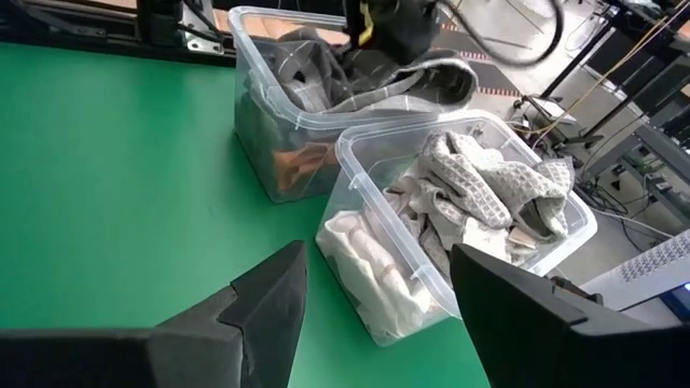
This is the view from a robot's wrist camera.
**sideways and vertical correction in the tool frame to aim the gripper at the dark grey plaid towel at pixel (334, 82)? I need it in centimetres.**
2.3 centimetres left, then 3.8 centimetres up

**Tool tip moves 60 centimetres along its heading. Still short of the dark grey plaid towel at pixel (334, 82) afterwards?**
no

